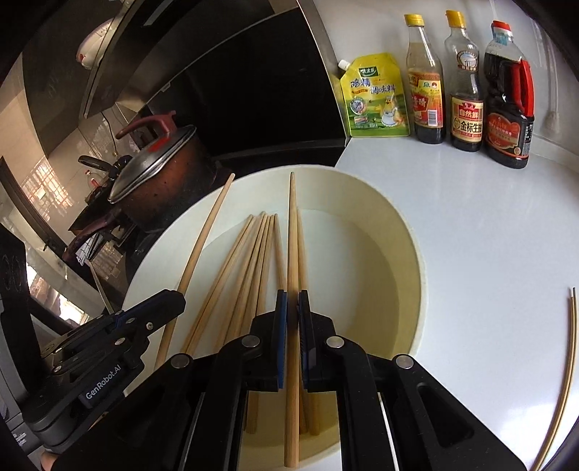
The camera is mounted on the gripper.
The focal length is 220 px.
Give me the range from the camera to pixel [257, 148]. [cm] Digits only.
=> 51.9
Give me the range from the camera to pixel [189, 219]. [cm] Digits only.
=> 26.8
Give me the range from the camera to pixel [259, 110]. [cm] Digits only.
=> 42.3
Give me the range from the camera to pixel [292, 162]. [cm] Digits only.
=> 42.6
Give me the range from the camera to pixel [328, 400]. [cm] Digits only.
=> 12.9
